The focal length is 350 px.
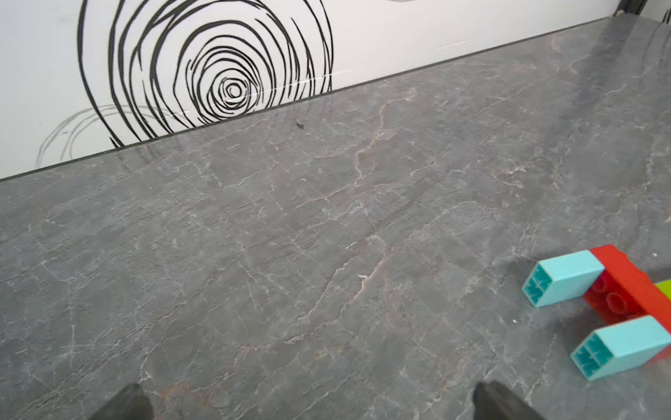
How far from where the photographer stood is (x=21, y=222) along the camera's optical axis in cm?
31.0

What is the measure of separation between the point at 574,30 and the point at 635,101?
0.224 meters

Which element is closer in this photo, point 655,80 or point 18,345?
point 18,345

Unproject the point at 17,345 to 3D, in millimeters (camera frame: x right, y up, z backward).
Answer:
(-226, -90, -231)

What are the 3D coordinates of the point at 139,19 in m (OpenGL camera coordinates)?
(-0.220, 0.199, -0.365)

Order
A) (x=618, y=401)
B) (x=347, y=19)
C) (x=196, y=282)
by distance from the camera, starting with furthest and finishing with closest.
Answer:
1. (x=347, y=19)
2. (x=196, y=282)
3. (x=618, y=401)

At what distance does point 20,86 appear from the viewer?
346 mm

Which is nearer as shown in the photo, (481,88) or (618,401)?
(618,401)

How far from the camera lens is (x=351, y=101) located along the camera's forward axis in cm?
45.5

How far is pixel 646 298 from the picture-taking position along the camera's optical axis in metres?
0.228

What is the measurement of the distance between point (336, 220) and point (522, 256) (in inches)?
5.98

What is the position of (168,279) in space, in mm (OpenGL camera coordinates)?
(-135, -52, -269)

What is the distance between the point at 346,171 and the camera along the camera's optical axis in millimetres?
358

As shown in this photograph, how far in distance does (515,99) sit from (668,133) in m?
0.153

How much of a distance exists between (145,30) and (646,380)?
0.516 meters

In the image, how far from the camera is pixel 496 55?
542 millimetres

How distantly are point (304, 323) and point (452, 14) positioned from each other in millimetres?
504

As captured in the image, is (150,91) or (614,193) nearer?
(614,193)

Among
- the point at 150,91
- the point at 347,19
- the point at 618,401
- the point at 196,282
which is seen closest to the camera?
the point at 618,401

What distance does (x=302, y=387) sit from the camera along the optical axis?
0.714 ft

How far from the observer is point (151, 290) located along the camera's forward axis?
0.858 ft

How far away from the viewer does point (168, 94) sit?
0.419m

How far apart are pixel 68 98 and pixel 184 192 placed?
0.189 metres
